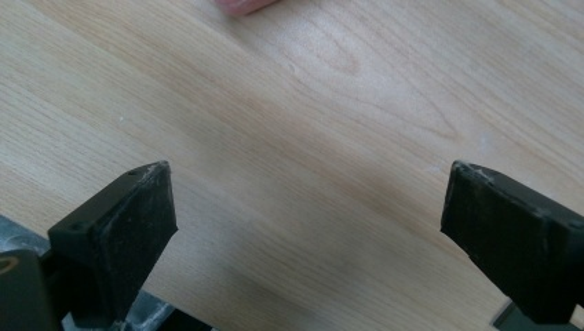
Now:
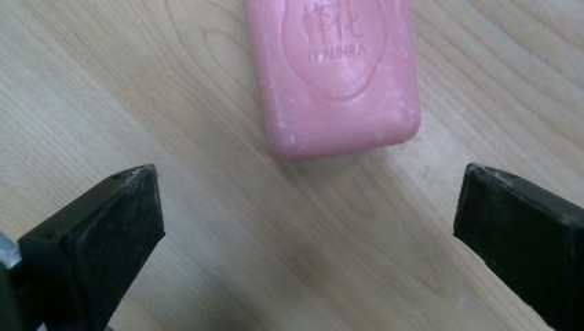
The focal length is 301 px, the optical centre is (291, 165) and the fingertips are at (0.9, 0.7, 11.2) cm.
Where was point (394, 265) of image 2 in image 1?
[395, 119]
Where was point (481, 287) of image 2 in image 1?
[500, 120]
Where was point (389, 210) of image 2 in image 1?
[372, 55]
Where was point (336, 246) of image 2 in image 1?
[326, 114]
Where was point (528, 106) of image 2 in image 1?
out of view
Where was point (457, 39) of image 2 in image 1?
out of view
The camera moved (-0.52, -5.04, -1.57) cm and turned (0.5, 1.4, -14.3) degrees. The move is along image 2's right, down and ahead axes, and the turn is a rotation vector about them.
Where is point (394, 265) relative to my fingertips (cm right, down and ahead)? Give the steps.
In image 1: (395, 119)
Lens distortion: small
With the camera's turn undone = (395, 119) rotated by (-0.5, -1.4, 14.3) degrees = (395, 148)
Shift in y = 148 - 265 = -117 px
Pixels from centre = 148 - 165 = -17 px
Depth = (focal length × move down - pixels from centre × move ahead) / shift = (301 × (-5.04) - (-17) × (-1.57)) / (-117) = (-1517.04 - 26.69) / (-117) = -1543.73 / (-117) = 13.2 cm
Right of the camera = (x - centre x) × depth / focal length = (394 - 291) × 13.2 / 301 = 4.5 cm
Down from the camera = (y - centre y) × depth / focal length = (265 - 165) × 13.2 / 301 = 4.4 cm
From the fingertips = (right, down, depth) - fingertips = (4.5, 4.4, 13.2) - (0.9, 0.7, 11.2) = (3.6, 3.7, 2.0) cm
Would the fingertips close on that exact spot? no
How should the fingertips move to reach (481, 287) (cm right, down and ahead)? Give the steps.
In image 1: (500, 120)
Lens distortion: small
With the camera's turn undone = (500, 120) rotated by (-0.5, -1.4, 14.3) degrees = (493, 175)
Shift in y = 175 - 287 = -112 px
Pixels from centre = 175 - 165 = 10 px
Depth = (focal length × move down - pixels from centre × move ahead) / shift = (301 × (-5.04) - 10 × (-1.57)) / (-112) = (-1517.04 - (-15.7)) / (-112) = -1501.34 / (-112) = 13.4 cm
Right of the camera ≈ 8.6 cm
Down from the camera ≈ 5.5 cm
From the fingertips = (right, down, depth) - fingertips = (8.6, 5.5, 13.4) - (0.9, 0.7, 11.2) = (7.7, 4.8, 2.2) cm
Would the fingertips close on that exact spot? no
